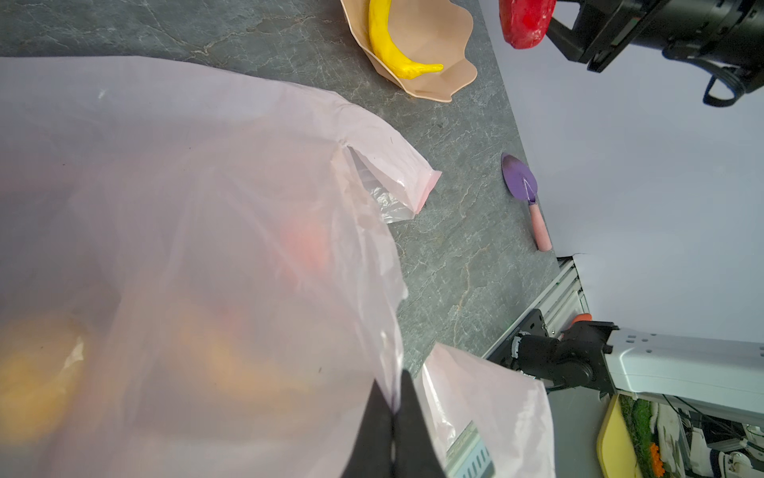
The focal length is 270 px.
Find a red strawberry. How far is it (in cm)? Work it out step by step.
Position in the image: (525, 20)
Endpoints: (501, 24), (548, 24)
Size in pixels = 548 - 501 = 47 px
True size ≈ 3.9 cm
Distance = focal length × true size / size in pixels = 270 × 3.9 / 47 = 22.4 cm
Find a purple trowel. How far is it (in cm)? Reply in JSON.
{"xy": [518, 177], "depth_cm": 54.8}
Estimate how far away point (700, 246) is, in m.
0.499
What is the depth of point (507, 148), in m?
0.573
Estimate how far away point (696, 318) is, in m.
0.535
